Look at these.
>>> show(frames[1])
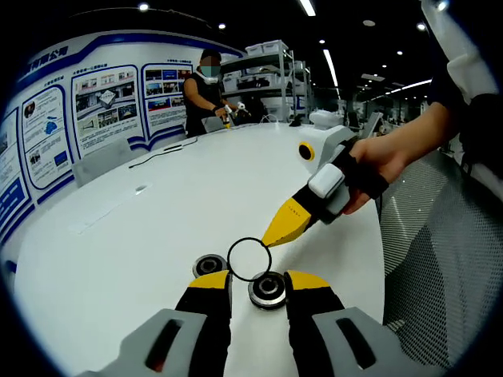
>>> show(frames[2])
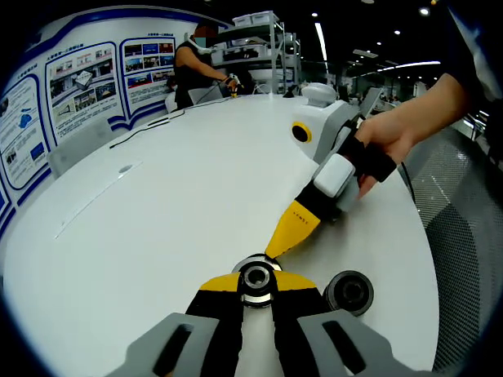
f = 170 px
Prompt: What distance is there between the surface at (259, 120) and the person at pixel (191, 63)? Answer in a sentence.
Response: A straight line from the surface at (259, 120) to the person at pixel (191, 63) would be 110.5 cm long.

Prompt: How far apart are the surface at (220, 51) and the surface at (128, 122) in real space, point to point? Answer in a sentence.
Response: The vector from the surface at (220, 51) to the surface at (128, 122) has a length of 168.3 cm.

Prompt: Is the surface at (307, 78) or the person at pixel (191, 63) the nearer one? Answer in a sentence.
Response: Of the surface at (307, 78) and the person at pixel (191, 63), the camera is closer to the person at pixel (191, 63).

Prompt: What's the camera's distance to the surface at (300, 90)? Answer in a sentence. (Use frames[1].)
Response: The surface at (300, 90) appears at a camera distance of 290.4 cm.

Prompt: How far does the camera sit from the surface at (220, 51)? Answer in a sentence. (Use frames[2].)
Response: The distance from the camera to the surface at (220, 51) is 201.1 cm.

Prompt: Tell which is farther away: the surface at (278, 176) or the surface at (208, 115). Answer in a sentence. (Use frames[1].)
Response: Ranking the surface at (278, 176) and the surface at (208, 115) by depth, the farther comes out as the surface at (208, 115).

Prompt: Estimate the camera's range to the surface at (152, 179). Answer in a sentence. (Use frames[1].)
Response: The range from the camera to the surface at (152, 179) is 49.4 cm.

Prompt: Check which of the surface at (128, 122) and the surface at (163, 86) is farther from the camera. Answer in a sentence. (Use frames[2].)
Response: Between the surface at (128, 122) and the surface at (163, 86), the more distant from the lens is the surface at (163, 86).

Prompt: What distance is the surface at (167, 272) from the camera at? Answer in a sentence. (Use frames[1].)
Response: The range from the camera to the surface at (167, 272) is 18.6 cm.

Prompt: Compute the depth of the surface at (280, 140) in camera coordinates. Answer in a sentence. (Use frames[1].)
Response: The range from the camera to the surface at (280, 140) is 82.3 cm.

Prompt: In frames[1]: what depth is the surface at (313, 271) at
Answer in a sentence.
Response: The depth of the surface at (313, 271) is 17.5 cm.

